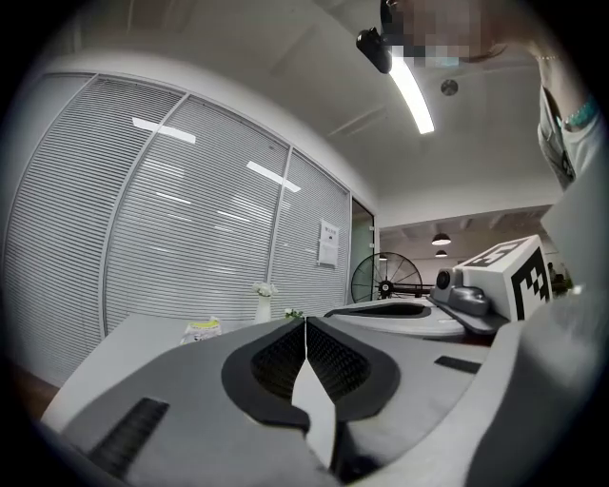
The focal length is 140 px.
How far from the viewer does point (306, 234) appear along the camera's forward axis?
145.1 centimetres

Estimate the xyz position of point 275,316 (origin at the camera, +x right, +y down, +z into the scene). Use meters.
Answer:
(-0.259, 0.617, 1.122)

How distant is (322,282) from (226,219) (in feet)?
3.700

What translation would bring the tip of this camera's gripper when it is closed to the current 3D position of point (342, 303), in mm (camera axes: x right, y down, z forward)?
(460, 732, 1639)

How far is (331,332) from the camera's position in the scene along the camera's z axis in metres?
0.078

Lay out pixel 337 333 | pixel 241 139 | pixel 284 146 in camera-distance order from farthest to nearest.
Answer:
pixel 284 146 > pixel 241 139 > pixel 337 333

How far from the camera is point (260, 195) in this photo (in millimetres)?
1142

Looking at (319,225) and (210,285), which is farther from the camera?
(319,225)

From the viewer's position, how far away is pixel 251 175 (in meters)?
1.097

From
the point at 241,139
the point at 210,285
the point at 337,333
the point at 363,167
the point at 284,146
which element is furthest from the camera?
the point at 363,167

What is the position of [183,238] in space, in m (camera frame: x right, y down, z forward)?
(-0.781, -0.034, 0.746)

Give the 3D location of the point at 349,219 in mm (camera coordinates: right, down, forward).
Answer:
(634, -356, 2013)

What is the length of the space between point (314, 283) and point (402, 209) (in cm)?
229.3

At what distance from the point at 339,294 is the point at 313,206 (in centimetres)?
111.9

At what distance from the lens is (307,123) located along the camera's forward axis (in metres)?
1.632

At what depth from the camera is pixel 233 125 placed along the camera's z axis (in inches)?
38.86

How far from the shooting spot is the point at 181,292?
702 millimetres

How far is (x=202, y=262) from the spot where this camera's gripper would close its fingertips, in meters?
0.987

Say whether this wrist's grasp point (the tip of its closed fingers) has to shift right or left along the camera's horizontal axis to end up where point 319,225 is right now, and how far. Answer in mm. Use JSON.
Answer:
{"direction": "right", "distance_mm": 140}

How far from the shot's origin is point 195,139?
0.781 m

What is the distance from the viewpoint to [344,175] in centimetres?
206.1

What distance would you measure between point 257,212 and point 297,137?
1.123 meters

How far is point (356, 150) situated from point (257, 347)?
10.577ft

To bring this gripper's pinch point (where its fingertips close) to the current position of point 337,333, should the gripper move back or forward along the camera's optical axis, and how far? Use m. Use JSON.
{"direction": "back", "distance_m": 0.035}

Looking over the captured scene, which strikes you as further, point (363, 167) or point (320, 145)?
point (363, 167)

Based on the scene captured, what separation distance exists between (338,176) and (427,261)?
13.149ft

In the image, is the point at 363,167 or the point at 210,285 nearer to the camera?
the point at 210,285
